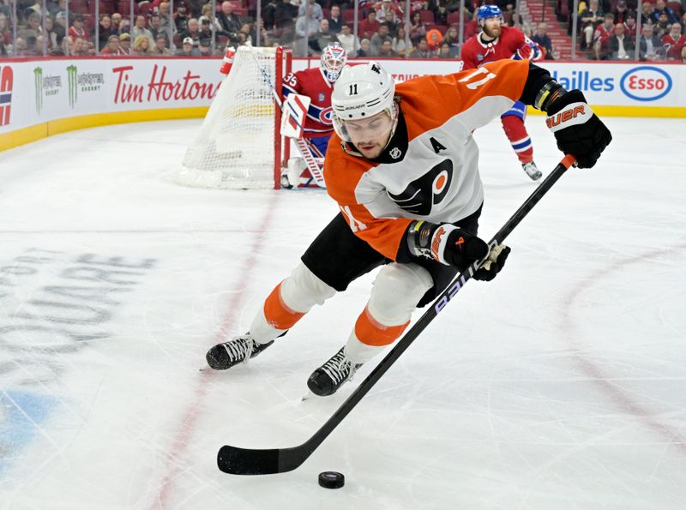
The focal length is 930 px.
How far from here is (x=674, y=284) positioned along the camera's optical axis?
3.64 meters

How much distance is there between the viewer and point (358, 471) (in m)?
2.04

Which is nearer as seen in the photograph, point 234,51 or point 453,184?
point 453,184

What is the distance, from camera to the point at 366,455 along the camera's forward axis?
2131 millimetres

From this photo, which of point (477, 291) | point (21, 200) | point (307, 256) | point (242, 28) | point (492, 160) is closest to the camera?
point (307, 256)

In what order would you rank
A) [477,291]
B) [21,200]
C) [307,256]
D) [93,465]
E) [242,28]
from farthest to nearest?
[242,28] > [21,200] > [477,291] > [307,256] > [93,465]

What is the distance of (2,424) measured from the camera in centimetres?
223

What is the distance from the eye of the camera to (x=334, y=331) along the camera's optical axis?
305 cm

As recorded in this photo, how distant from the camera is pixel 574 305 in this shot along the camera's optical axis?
335cm

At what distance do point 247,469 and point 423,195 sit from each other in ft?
2.55

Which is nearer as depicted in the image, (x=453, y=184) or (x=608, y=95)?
(x=453, y=184)

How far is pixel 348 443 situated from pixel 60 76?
6597 mm

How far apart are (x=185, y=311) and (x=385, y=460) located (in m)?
1.31

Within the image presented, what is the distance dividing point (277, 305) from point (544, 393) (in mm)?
771

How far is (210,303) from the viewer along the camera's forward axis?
3.31 metres

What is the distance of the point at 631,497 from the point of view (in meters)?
1.92

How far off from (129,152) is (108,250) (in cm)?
341

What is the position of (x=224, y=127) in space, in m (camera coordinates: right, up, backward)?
(-0.75, 0.81, -5.88)

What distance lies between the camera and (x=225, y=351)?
2.61 metres

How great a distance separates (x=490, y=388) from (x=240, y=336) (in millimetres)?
747

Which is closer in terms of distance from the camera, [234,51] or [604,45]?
[234,51]

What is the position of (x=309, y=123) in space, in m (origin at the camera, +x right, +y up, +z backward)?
(-0.20, 0.79, -5.57)

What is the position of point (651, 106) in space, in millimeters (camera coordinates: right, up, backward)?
(3489, 1679, -10484)
